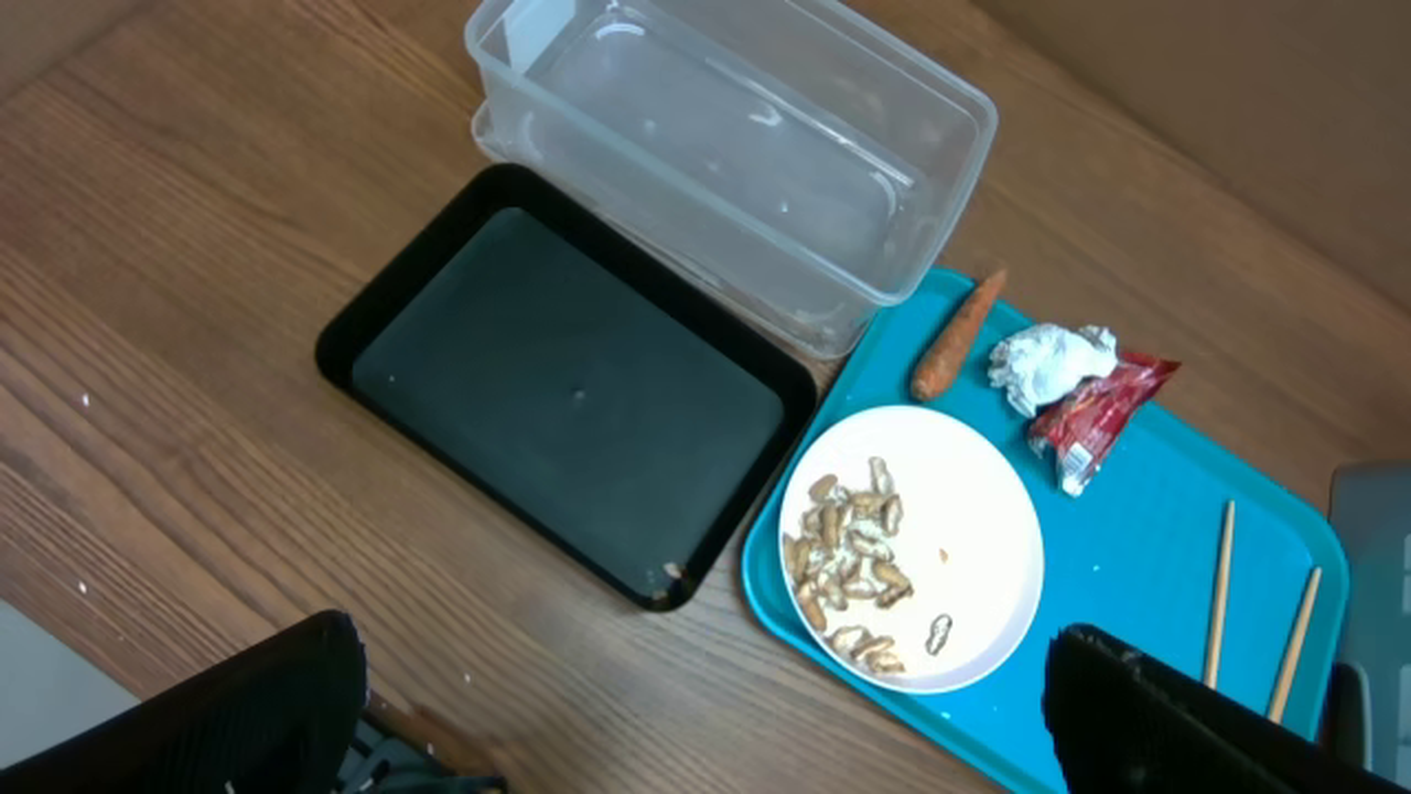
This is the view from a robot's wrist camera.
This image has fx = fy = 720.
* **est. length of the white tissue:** 9 centimeters
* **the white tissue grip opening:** 5 centimeters
